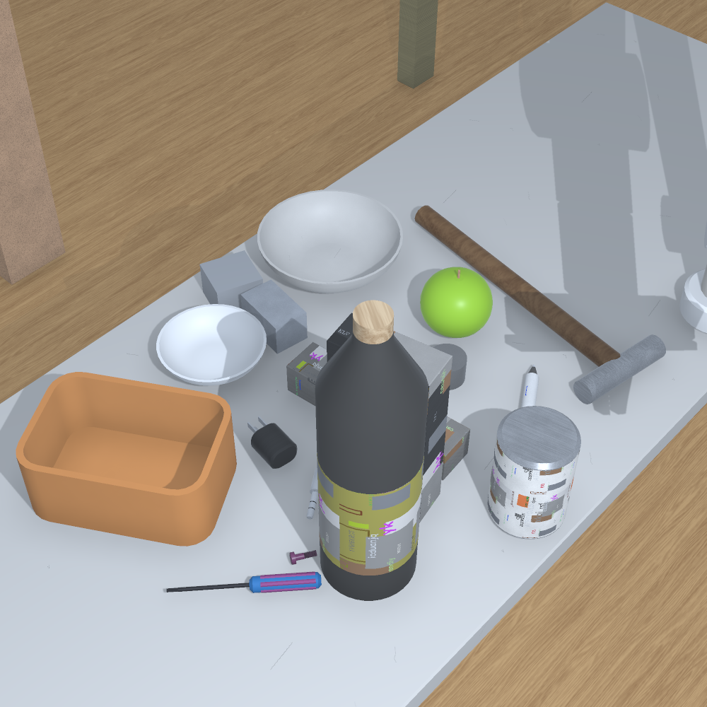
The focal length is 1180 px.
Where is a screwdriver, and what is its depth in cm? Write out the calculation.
Location: (268, 583)
Endpoints: (166, 590), (321, 580)
Apparent size = sqrt((321 - 166)**2 + (590 - 580)**2) = 155 px
True size ~ 13.8 cm
Depth = focal length * true size / apparent size = 1180 * 13.8 / 155 = 105.1 cm
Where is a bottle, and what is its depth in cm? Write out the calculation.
Location: (370, 458)
Endpoints: (317, 450), (423, 450)
Apparent size = 423 - 317 = 106 px
True size ~ 8.5 cm
Depth = focal length * true size / apparent size = 1180 * 8.5 / 106 = 94.6 cm
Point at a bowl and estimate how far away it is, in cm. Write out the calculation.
Location: (211, 344)
Endpoints: (156, 345), (265, 345)
Apparent size = 265 - 156 = 109 px
True size ~ 11.4 cm
Depth = focal length * true size / apparent size = 1180 * 11.4 / 109 = 123.4 cm
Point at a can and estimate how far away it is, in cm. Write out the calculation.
Location: (533, 471)
Endpoints: (519, 537), (545, 407)
Apparent size = sqrt((545 - 519)**2 + (537 - 407)**2) = 133 px
True size ~ 12.6 cm
Depth = focal length * true size / apparent size = 1180 * 12.6 / 133 = 111.8 cm
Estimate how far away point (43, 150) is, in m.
2.970
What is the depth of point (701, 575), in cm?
209.7
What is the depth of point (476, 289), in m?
1.237
